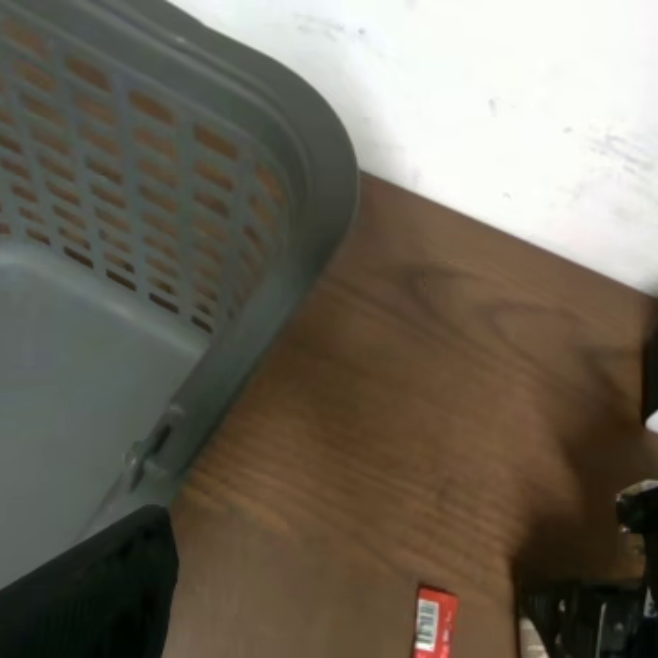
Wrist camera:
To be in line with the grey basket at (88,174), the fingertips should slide 20.3cm left.
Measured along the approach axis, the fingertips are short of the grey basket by 30.8cm.
